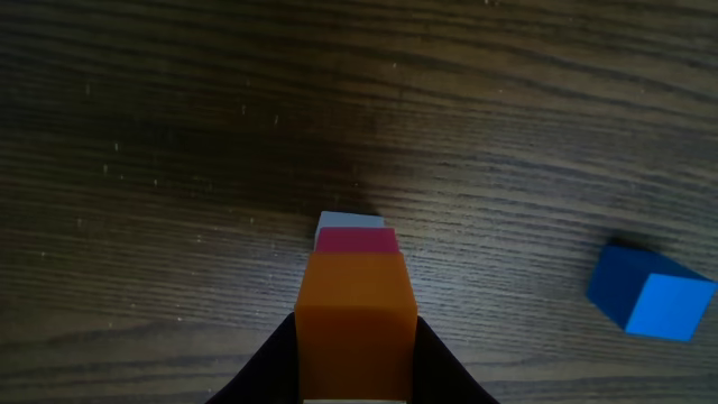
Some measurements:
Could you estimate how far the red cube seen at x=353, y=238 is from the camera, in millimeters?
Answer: Its depth is about 115 millimeters.
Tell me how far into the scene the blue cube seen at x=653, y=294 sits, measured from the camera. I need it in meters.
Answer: 0.133 meters from the camera.
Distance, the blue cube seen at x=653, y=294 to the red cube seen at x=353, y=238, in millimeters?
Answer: ~114 millimeters
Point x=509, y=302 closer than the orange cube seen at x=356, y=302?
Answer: Nope
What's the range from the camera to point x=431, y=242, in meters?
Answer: Looks like 0.155 meters.
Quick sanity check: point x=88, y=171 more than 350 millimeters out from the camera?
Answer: Nope
